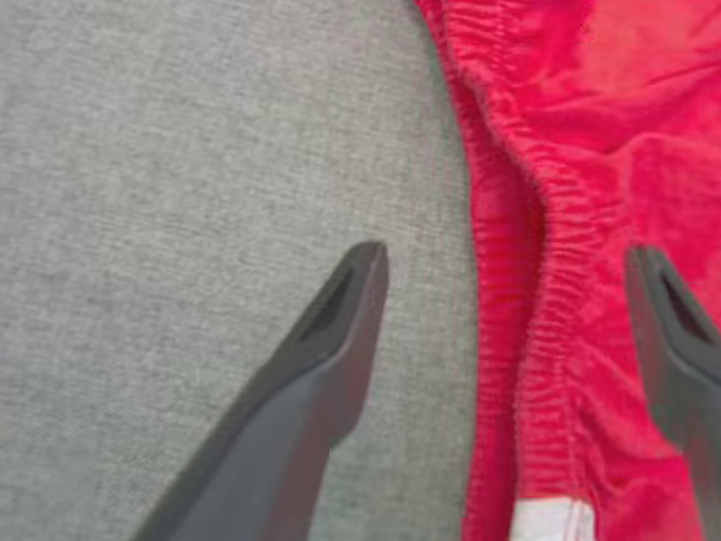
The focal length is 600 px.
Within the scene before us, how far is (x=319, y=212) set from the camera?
0.488 feet

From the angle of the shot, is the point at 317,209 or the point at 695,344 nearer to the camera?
the point at 695,344

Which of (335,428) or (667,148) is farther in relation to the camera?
(667,148)

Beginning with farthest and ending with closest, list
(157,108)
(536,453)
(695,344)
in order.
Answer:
(157,108)
(536,453)
(695,344)

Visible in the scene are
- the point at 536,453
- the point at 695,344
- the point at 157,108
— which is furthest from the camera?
the point at 157,108

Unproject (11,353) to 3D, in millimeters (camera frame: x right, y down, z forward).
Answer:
(-70, 17, 139)

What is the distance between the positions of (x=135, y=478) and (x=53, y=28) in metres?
0.107

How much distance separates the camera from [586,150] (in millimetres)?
143

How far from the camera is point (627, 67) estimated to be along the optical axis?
0.483ft

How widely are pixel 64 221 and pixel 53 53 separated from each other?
1.70 inches

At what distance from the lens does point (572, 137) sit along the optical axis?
0.145m

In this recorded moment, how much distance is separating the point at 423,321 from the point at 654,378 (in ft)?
0.222

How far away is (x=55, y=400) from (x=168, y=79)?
7.7 cm

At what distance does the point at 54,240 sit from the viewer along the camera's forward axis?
145mm

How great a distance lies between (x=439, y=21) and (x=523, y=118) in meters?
0.038

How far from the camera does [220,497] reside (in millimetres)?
68

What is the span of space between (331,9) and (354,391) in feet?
0.381

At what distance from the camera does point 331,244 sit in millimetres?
147

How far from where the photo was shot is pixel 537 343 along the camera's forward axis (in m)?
0.133

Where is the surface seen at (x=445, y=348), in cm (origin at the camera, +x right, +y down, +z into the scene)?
(2.0, 1.8, 14.3)

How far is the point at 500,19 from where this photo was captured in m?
0.145

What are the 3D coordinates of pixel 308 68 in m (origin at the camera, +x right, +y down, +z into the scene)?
(-0.013, -0.053, 0.158)

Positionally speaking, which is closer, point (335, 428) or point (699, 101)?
point (335, 428)
